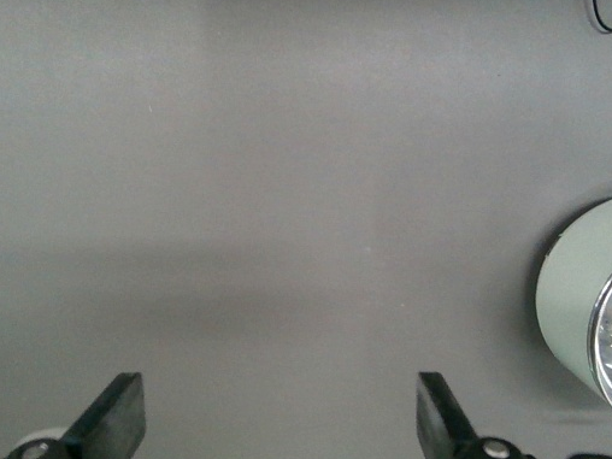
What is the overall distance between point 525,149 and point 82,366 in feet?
2.046

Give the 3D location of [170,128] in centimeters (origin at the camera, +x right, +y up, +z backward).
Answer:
(-15.9, 11.9, -54.4)

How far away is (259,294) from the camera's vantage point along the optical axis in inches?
23.19

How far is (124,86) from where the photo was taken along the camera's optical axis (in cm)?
53.4

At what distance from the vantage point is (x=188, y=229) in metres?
0.571

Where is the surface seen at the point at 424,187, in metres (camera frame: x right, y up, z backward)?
(0.142, 0.051, -0.558)

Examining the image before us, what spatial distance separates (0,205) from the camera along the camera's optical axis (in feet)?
1.858

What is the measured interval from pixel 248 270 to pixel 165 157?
0.170m

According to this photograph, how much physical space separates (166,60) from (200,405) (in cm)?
44.0

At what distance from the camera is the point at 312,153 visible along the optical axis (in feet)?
1.802

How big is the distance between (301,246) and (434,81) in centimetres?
24.7

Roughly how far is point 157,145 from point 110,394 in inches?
17.86

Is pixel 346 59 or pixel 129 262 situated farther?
pixel 129 262

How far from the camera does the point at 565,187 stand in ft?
1.825

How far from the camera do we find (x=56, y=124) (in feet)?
1.786

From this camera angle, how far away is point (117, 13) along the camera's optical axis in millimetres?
516

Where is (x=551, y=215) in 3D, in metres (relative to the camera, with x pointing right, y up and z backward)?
(0.297, 0.018, -0.564)

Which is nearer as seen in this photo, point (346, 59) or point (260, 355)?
point (346, 59)

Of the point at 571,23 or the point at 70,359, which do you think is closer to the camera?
the point at 571,23

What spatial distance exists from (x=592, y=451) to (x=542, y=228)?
329 mm

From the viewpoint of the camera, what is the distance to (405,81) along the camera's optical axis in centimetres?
53.0
